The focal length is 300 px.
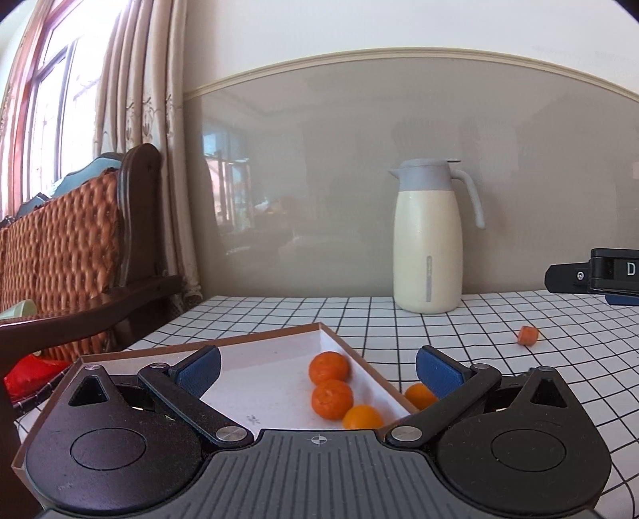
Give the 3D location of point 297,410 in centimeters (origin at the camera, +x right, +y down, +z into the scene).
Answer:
(-2.2, 13.3, 27.3)

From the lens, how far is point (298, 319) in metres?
0.526

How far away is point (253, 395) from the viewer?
30.0 centimetres

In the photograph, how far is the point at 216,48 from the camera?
2.017ft

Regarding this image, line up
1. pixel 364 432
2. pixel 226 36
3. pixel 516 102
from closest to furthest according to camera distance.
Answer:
pixel 364 432
pixel 516 102
pixel 226 36

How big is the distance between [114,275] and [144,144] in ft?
1.029

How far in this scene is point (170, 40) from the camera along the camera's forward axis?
0.554 meters

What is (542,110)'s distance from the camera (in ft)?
1.543

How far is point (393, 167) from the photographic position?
58.7cm

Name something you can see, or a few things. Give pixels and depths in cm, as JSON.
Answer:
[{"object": "small orange fruit", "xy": [528, 334], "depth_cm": 32.9}, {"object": "cream thermos jug", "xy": [428, 235], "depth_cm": 47.0}]

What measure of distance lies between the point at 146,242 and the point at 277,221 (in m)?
0.315

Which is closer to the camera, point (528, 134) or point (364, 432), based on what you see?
point (364, 432)

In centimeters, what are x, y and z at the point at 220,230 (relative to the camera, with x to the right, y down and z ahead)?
(-24.3, -11.2, 70.2)

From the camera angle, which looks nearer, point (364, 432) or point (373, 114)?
point (364, 432)

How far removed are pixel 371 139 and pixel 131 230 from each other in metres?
0.558

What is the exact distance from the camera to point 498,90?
1.607 feet

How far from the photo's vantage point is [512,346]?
0.343 m

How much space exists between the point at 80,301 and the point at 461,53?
1076 millimetres
